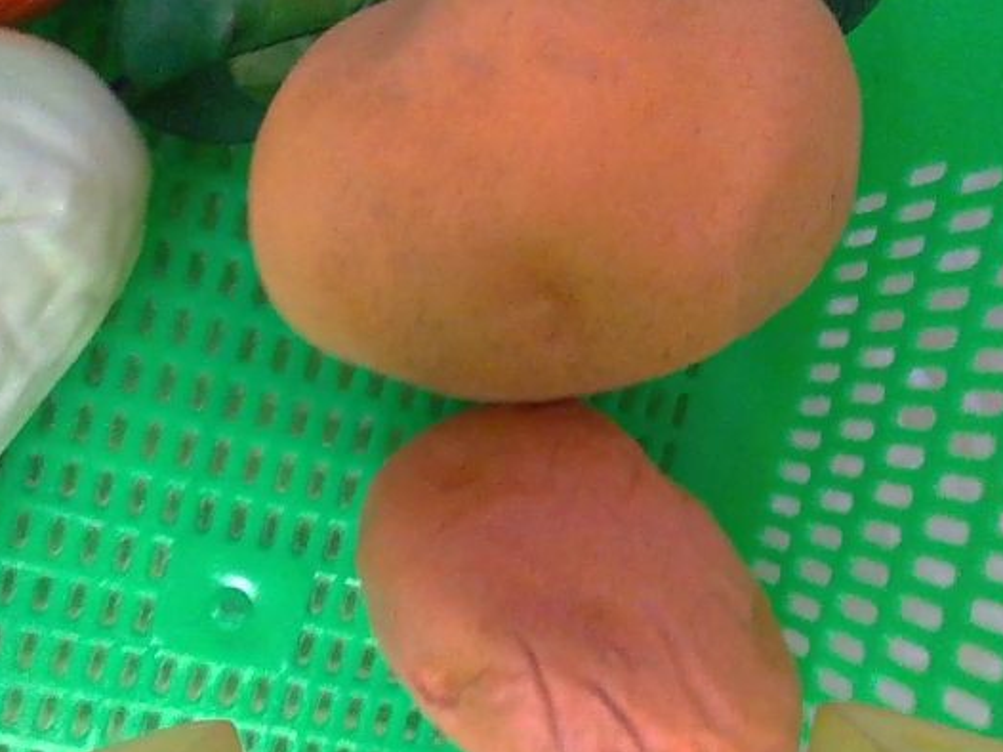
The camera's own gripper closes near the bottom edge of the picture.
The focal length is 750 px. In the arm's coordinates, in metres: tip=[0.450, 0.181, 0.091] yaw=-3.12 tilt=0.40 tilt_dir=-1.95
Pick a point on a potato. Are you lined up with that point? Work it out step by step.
Potato: at (567, 611)
Where the gripper would land: (502, 688)
Error right in the picture ≈ 0.010 m
Error up in the picture ≈ 0.011 m
Picture right, in the arm's axes = (cos(yaw), sin(yaw)) = (cos(-3.12), sin(-3.12)) = (-1.000, -0.022)
Picture up, in the arm's axes = (-sin(yaw), cos(yaw)) = (0.022, -1.000)
Move = error right × picture right + error up × picture up = 0.010 × (-1.000, -0.022) + 0.011 × (0.022, -1.000) = (-0.010, -0.011) m
New position = tip + move = (0.450, 0.181) + (-0.010, -0.011) = (0.440, 0.170) m
Distance to move = √((-0.010)² + (-0.011)²) = 0.015 m
Lined up (within 0.02 m)? 0.015 < 0.02, so yes
